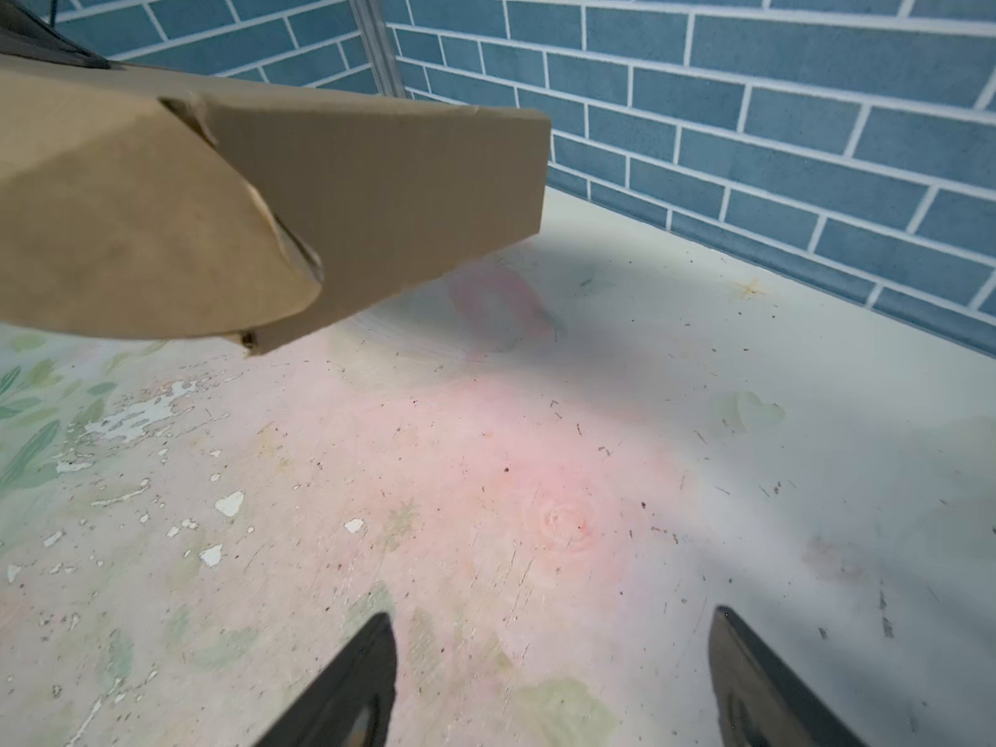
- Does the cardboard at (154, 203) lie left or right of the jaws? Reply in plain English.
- From what I can see, left.
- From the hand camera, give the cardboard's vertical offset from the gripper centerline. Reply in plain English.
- Target offset 8.2 cm up.
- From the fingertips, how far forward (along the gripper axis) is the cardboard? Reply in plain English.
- Approx. 1.8 cm.
